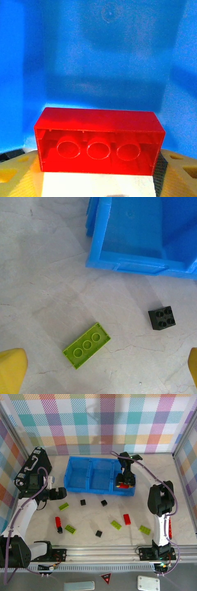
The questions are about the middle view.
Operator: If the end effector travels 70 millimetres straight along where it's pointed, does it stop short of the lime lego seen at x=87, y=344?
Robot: Yep
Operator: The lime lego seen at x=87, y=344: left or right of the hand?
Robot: Left
